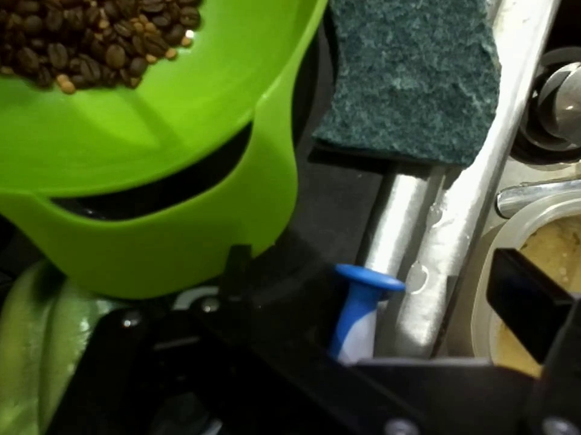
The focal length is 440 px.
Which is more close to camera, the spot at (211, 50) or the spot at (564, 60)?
the spot at (211, 50)

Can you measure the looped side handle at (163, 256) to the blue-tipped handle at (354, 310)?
8.4 cm

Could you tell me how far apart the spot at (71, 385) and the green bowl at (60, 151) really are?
12.2 cm

